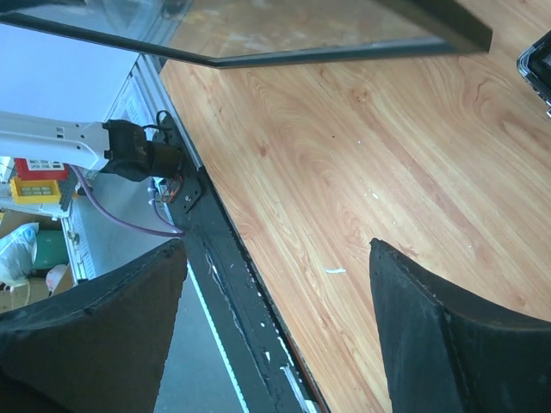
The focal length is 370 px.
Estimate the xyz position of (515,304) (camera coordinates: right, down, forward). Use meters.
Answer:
(0.219, 0.089, 0.328)

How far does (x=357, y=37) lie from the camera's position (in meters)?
0.348

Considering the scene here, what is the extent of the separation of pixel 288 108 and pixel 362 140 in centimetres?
13.4

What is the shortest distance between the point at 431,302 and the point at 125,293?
7.6cm

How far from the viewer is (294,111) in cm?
51.8

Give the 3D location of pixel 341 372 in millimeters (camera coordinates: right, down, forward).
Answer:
(80, 201, 446)

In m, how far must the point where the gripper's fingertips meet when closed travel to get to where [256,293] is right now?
0.415

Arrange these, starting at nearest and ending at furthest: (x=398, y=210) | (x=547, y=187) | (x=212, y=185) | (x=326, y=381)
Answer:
(x=547, y=187)
(x=398, y=210)
(x=326, y=381)
(x=212, y=185)

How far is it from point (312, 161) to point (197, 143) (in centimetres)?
26.3

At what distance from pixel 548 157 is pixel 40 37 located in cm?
84.9

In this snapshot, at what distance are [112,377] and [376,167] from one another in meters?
0.382

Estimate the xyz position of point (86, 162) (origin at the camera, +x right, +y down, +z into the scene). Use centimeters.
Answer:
(-28.2, -6.7, 56.0)

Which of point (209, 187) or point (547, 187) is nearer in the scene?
point (547, 187)

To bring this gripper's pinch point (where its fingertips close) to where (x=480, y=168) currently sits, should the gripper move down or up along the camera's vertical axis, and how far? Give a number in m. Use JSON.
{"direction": "up", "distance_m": 0.055}

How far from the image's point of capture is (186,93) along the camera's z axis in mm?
699

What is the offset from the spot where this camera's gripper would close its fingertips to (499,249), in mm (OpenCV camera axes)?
(212, 24, 188)

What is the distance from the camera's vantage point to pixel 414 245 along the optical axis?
0.393 meters

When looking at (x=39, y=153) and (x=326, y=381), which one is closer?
(x=326, y=381)

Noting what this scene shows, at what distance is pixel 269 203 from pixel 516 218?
0.311 metres

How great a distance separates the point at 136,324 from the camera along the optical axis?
0.105 metres

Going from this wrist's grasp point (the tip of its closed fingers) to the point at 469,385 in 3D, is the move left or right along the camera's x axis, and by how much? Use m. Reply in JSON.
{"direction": "right", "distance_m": 0.034}

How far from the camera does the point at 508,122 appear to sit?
1.107ft

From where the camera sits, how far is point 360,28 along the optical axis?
1.049ft

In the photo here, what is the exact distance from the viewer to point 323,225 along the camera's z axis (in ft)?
1.557

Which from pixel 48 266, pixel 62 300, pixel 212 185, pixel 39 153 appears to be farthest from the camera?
pixel 48 266

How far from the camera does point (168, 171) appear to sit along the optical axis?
2.181 ft

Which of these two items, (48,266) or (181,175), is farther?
(48,266)
